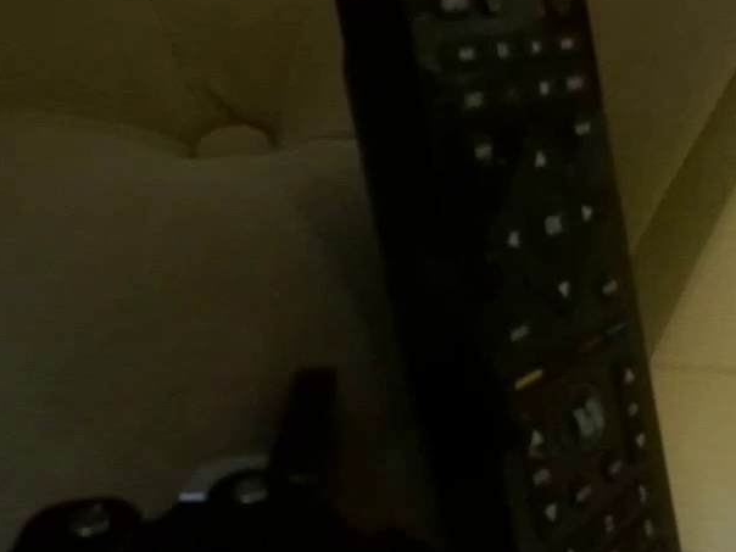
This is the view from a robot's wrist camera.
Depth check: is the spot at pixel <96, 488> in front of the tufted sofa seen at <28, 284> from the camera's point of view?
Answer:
yes
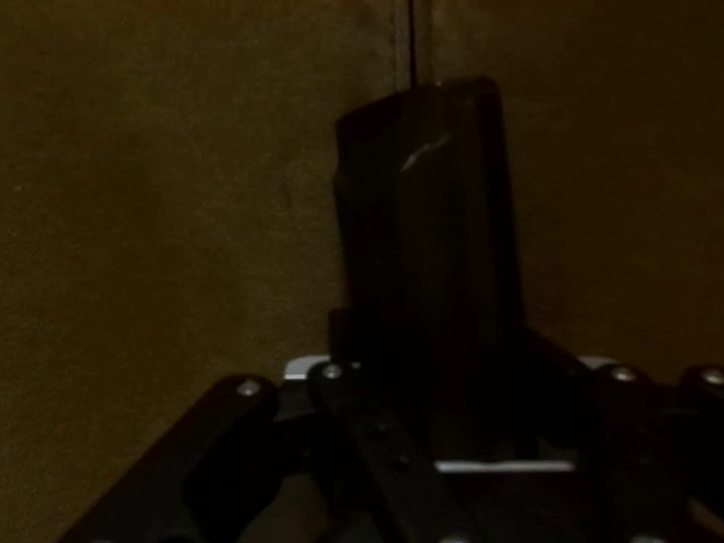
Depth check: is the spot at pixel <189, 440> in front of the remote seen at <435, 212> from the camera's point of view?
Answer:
yes
